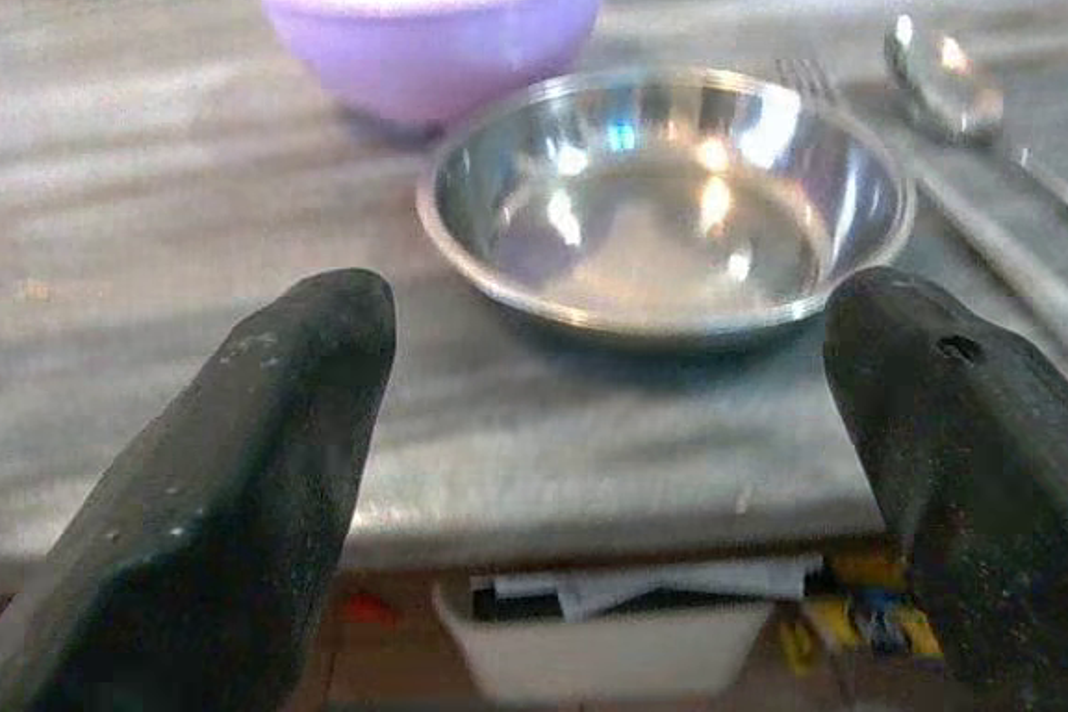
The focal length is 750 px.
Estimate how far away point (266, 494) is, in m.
0.063
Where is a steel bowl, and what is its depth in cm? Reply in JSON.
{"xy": [668, 203], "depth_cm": 25.2}
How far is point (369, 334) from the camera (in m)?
0.092
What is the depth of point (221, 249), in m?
0.254
